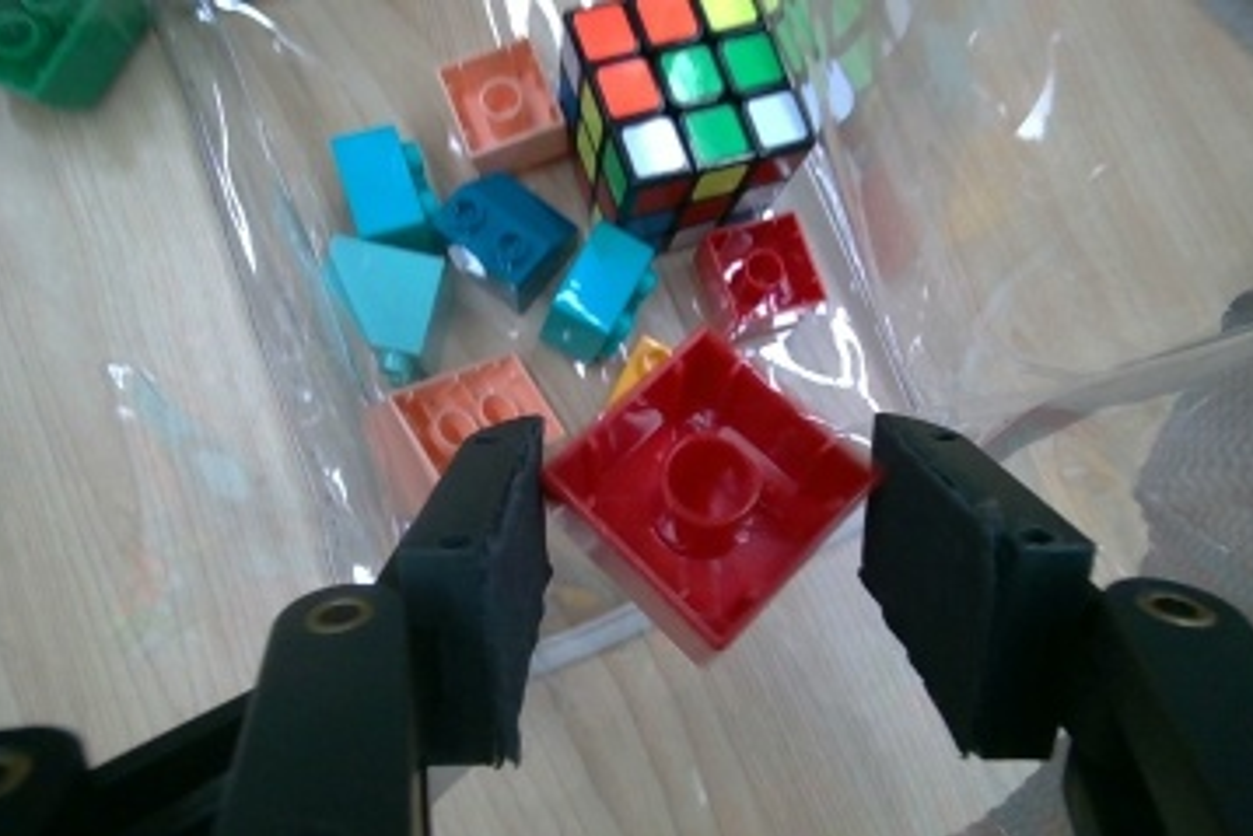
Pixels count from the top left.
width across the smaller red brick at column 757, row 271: 37 millimetres
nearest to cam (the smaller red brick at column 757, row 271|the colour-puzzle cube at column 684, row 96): the colour-puzzle cube
